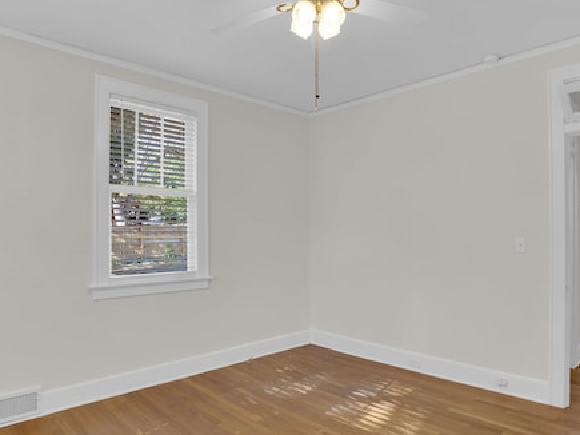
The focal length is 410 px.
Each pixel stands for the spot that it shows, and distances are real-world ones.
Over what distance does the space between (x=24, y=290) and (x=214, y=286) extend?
1549 millimetres

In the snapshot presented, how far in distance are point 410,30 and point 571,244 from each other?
7.12 ft

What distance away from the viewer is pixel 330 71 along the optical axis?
3.59 m

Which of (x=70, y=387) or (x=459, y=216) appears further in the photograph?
(x=459, y=216)

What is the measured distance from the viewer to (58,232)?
3.04 meters

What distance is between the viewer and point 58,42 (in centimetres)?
308

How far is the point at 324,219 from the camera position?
4.66 meters

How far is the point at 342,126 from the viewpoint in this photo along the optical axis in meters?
4.52

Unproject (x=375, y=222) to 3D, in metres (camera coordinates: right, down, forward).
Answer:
(0.88, 0.05, 4.17)

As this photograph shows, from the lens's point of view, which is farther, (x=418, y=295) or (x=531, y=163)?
(x=418, y=295)

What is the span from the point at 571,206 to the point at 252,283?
9.69 ft

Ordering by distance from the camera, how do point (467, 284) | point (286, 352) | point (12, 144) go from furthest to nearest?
point (286, 352), point (467, 284), point (12, 144)

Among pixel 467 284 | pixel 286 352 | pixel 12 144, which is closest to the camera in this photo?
pixel 12 144

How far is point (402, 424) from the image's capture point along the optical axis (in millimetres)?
2689

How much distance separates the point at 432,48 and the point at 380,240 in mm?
1802

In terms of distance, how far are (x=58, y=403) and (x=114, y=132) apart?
6.90 feet

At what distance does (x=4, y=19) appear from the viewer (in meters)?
2.78

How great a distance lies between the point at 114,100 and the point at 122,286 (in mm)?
1500

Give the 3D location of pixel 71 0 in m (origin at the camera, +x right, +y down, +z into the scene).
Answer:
(-1.31, -1.29, 2.55)

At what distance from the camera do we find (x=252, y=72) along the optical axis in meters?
3.65

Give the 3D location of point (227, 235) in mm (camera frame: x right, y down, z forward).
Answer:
(-619, 184, 4061)

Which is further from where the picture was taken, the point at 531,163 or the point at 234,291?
the point at 234,291

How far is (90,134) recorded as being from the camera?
3220 millimetres
